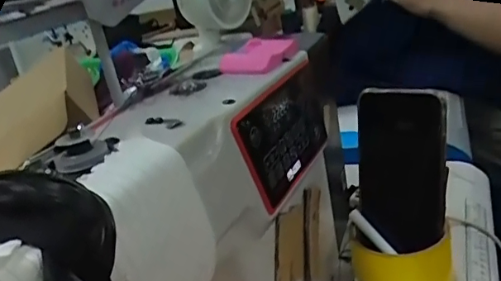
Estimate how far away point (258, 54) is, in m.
0.41
